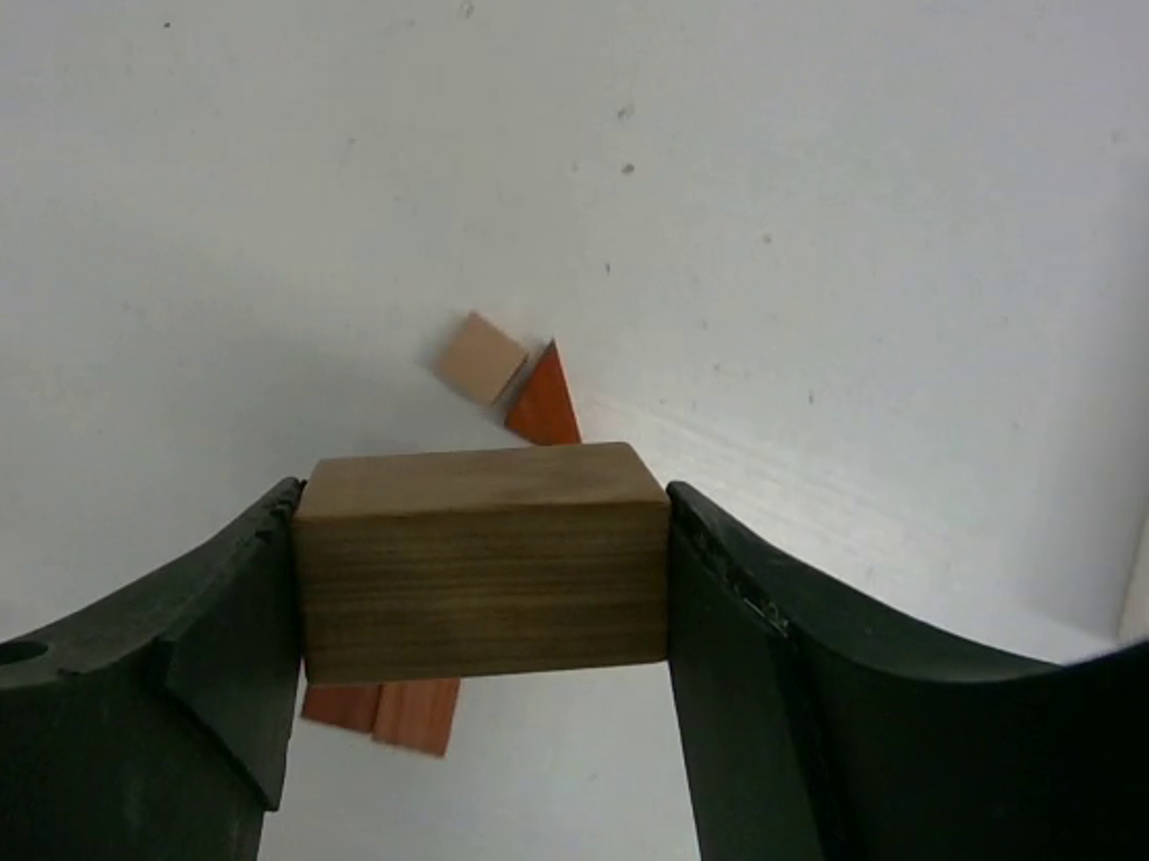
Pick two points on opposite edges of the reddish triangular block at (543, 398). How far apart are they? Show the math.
Real span ≈ 2.3 cm
Edges: (512, 407), (566, 392)
Apparent span = √((566 - 512)² + (407 - 392)²) = 56 px
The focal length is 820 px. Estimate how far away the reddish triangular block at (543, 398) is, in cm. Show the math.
Depth = focal length · real span / apparent span = 820 · 2.3 / 56 = 33.7 cm
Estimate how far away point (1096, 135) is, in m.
0.362
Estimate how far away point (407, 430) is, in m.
0.365
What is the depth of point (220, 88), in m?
0.381
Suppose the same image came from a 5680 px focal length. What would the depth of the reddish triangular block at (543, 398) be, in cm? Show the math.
Depth = focal length · real span / apparent span = 5680 · 2.3 / 56 = 233.3 cm
